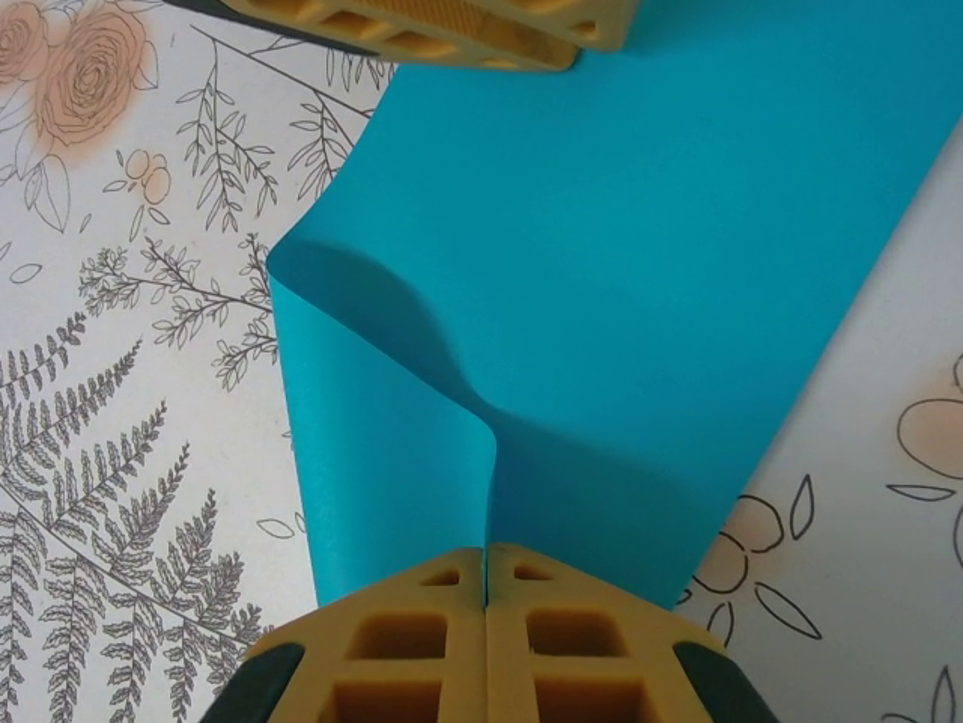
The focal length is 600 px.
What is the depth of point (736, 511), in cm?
9.1
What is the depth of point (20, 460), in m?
0.152
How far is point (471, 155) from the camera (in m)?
0.113
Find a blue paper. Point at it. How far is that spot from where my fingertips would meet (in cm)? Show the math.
Where the fingertips would meet: at (486, 576), depth ~ 9.4 cm
Blue paper: at (613, 255), depth ~ 10.0 cm
Forward = object depth - fingertip depth = 10.0 - 9.4 = 0.6 cm
Right of the fingertips ~ 2.1 cm
Down from the fingertips ~ -5.2 cm
Total distance = sqrt(forward**2 + right**2 + down**2) = sqrt(0.6**2 + 2.1**2 + (-5.2)**2) = 5.6 cm
